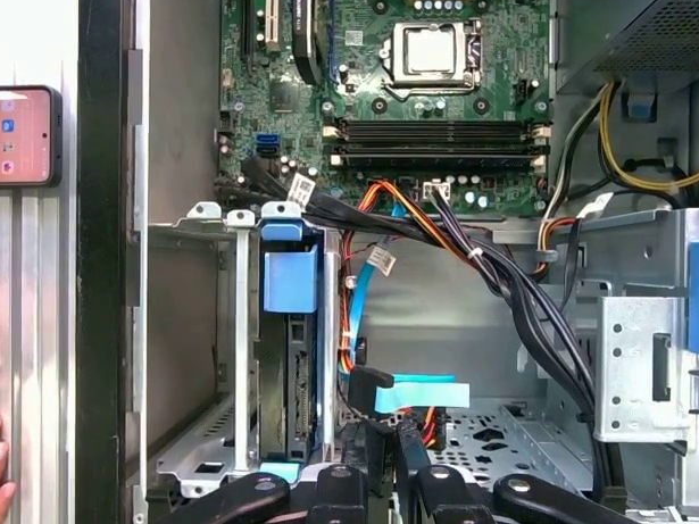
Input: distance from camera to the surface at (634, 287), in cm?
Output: Approximately 21.9 cm.
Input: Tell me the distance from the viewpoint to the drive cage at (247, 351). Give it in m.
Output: The drive cage at (247, 351) sits about 0.201 m away.
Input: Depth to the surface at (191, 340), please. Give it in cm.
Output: Depth: 29.5 cm.
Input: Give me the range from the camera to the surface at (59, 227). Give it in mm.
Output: It's about 365 mm away.
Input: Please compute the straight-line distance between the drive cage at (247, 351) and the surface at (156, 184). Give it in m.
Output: My estimate is 0.107 m.
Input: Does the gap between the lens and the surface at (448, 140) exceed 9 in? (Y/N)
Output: Y.
